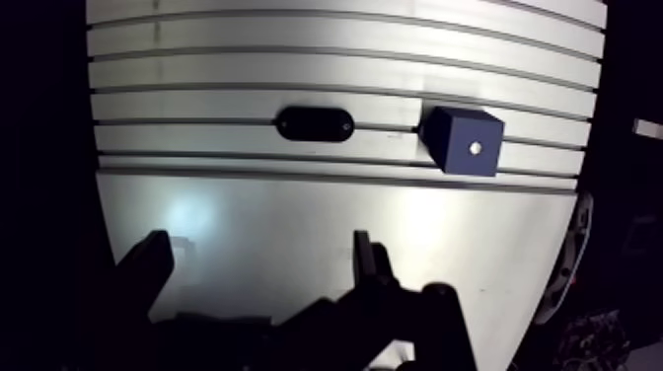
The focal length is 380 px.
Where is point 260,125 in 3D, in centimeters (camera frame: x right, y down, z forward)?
(-9.1, -9.6, 50.9)

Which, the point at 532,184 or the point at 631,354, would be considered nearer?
the point at 532,184

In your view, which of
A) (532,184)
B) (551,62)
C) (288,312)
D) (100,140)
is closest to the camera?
(551,62)

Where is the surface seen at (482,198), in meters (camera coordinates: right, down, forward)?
(0.238, 0.005, 0.546)

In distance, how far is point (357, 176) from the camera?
21.33 inches

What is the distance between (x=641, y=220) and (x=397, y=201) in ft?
6.917

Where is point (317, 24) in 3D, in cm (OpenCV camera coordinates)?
(-1.3, -22.1, 45.3)

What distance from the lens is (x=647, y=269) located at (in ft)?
6.019

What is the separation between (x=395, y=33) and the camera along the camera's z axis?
0.457m

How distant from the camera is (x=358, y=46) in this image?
46.5 centimetres

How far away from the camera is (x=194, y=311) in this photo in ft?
2.069

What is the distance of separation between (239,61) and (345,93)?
0.149 meters

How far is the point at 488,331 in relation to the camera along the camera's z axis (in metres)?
0.661

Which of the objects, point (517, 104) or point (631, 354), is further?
point (631, 354)

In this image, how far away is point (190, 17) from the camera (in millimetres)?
447

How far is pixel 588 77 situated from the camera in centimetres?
47.1

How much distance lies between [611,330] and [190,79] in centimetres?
259.1

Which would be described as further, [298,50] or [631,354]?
[631,354]

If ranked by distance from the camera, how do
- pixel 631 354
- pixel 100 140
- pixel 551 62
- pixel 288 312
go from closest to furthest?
1. pixel 551 62
2. pixel 100 140
3. pixel 288 312
4. pixel 631 354

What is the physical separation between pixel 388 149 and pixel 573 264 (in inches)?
16.45

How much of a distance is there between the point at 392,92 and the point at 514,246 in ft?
1.092

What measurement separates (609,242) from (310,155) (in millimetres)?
2059

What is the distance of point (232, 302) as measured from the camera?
0.621 m
